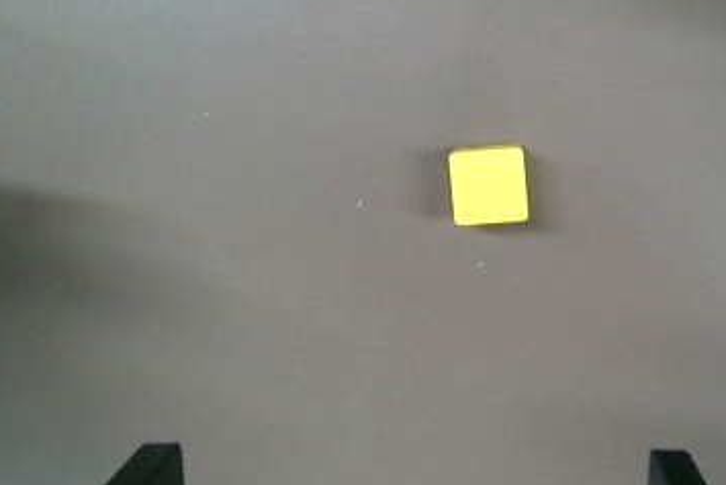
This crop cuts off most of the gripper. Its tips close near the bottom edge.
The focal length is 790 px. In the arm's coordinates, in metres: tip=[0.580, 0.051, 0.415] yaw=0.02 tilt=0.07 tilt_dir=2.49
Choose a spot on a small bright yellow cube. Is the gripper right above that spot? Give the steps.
Small bright yellow cube: at (491, 193)
Where the gripper would land: (488, 222)
Error right in the image ≈ 0.004 m
Error up in the image ≈ 0.025 m
Image right, in the arm's axes = (cos(yaw), sin(yaw)) = (cos(0.02), sin(0.02)) = (1.000, 0.020)
Image up, in the arm's axes = (-sin(yaw), cos(yaw)) = (-0.020, 1.000)
Move = error right * image right + error up * image up = 0.004 * (1.000, 0.020) + 0.025 * (-0.020, 1.000) = (0.004, 0.025) m
Target = tip + move = (0.580, 0.051) + (0.004, 0.025) = (0.584, 0.076) m
Length of the move = sqrt(0.004^2 + 0.025^2) = 0.025 m
Lined up (within 0.02 m)? 0.025 >= 0.02, so no
